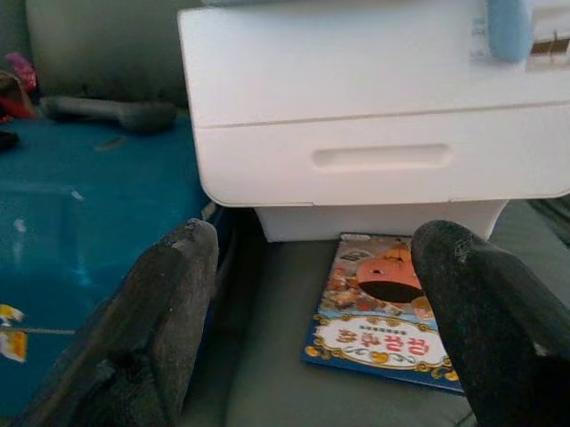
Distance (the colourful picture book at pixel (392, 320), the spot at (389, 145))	17 centimetres.
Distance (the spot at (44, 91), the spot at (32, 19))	14 centimetres.
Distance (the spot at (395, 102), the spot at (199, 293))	29 centimetres.
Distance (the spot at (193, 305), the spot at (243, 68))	30 centimetres.
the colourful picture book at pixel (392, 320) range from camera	35 centimetres.
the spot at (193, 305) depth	8 centimetres.
